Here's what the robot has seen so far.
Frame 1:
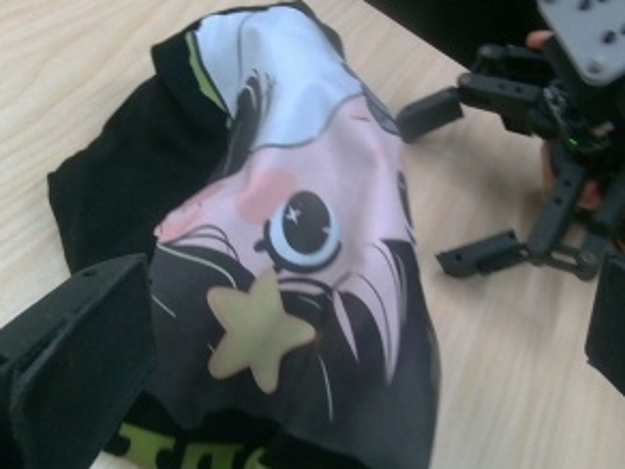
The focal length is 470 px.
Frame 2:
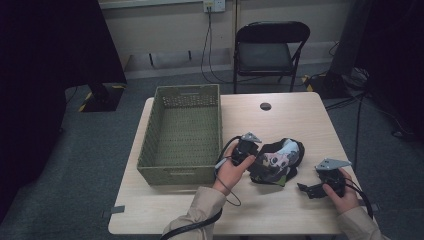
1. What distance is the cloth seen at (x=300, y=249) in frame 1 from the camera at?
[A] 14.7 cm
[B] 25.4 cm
A
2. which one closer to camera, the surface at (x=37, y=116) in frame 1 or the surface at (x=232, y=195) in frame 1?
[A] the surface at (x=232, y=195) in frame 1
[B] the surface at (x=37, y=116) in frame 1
A
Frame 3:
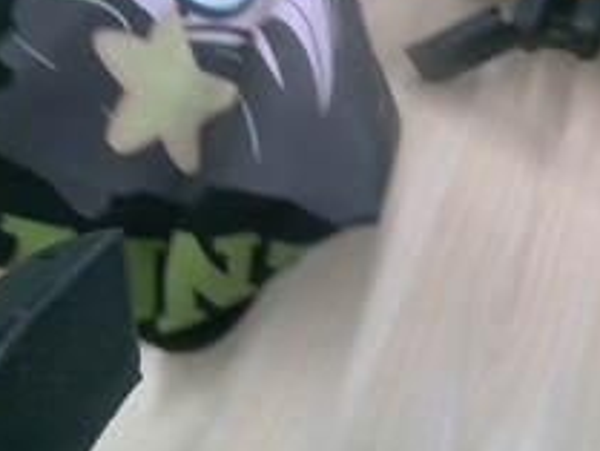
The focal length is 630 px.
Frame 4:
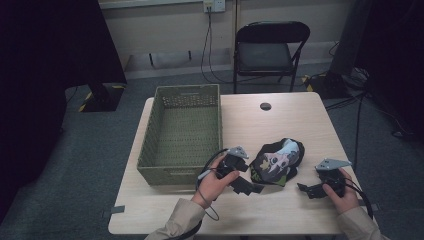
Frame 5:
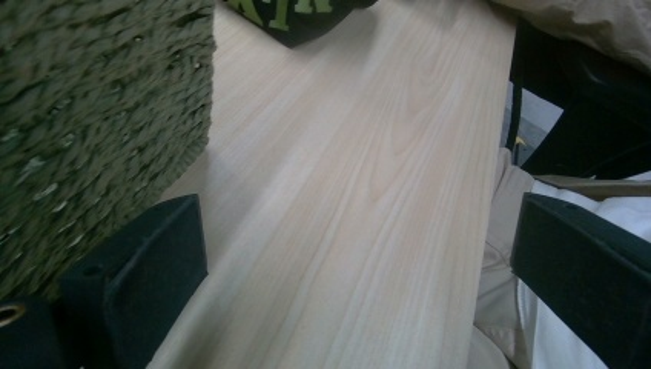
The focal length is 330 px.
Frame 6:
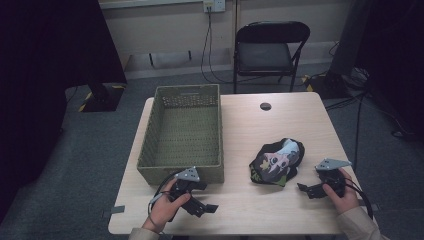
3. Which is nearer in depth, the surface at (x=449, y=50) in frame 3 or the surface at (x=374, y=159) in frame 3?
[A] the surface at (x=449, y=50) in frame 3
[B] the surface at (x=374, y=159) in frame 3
B
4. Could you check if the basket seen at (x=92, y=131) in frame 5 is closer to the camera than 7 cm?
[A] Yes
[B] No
B
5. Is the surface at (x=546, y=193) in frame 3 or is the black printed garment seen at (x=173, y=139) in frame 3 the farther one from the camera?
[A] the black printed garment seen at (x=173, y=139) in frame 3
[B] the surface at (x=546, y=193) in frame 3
B
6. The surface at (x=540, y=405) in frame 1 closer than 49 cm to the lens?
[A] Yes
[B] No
A
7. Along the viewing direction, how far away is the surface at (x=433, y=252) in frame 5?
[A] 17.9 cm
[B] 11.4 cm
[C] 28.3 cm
A
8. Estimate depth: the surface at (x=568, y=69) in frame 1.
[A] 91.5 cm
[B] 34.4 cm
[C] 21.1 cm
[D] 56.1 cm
C
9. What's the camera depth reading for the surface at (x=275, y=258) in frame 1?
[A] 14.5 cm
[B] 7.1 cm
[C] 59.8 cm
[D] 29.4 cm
A
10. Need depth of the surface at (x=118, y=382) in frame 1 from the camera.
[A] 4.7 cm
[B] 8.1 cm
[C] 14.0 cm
B
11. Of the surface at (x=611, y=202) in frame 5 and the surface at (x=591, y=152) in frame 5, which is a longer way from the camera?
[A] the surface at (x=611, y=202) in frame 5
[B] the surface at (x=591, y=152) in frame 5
B
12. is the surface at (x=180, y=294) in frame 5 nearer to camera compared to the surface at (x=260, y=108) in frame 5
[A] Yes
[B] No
A
